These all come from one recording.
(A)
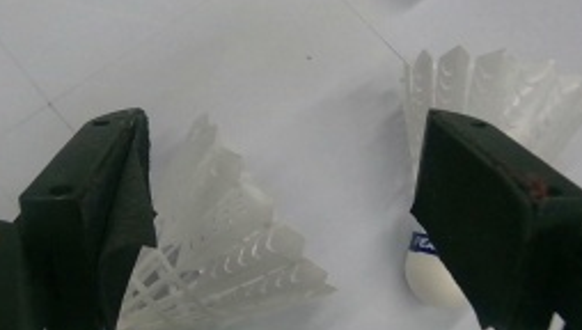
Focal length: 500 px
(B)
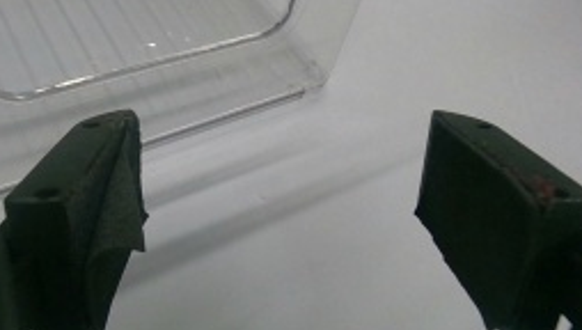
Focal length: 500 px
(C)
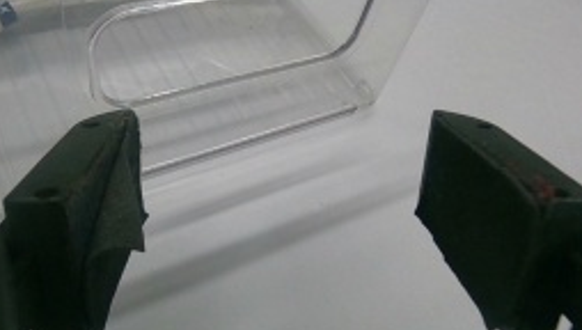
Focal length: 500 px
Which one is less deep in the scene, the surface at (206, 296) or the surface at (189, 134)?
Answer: Comparing the surface at (206, 296) with the surface at (189, 134), the nearer to the camera is the surface at (206, 296).
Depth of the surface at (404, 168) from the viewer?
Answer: The surface at (404, 168) appears at a camera distance of 200 millimeters.
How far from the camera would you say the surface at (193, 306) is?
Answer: The z-distance from the camera to the surface at (193, 306) is 145 millimeters.
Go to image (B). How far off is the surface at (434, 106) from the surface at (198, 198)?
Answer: The Euclidean distance from the surface at (198, 198) to the surface at (434, 106) measures 109 millimeters.
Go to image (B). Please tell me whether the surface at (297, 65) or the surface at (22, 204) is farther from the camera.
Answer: Depth comparison of the surface at (297, 65) and the surface at (22, 204): the farther is the surface at (297, 65).
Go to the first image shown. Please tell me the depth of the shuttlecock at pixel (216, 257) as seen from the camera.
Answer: The shuttlecock at pixel (216, 257) lies at roughly 122 millimeters from the camera.
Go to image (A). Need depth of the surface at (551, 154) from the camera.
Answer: Looking through the camera, the surface at (551, 154) is about 164 millimeters away.
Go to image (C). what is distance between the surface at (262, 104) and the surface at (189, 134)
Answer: Going straight from the surface at (262, 104) to the surface at (189, 134) covers 34 millimeters.
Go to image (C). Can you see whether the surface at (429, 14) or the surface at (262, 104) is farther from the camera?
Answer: Of the surface at (429, 14) and the surface at (262, 104), the more remote from the camera is the surface at (429, 14).
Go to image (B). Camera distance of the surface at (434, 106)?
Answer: From where the picture was taken, the surface at (434, 106) is about 210 millimeters away.
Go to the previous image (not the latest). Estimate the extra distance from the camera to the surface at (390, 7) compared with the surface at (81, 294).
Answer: With the surface at (81, 294) set to zero depth, the surface at (390, 7) sits at 168 millimeters.
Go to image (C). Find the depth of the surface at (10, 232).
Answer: The surface at (10, 232) appears at a camera distance of 71 millimeters.
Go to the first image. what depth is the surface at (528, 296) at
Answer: The depth at the surface at (528, 296) is 83 millimeters.
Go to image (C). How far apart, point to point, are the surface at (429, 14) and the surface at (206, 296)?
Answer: Measured in 3D, the distance from the surface at (429, 14) to the surface at (206, 296) is 198 millimeters.
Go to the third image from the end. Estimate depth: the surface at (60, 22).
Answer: The surface at (60, 22) has a depth from the camera of 186 millimeters.
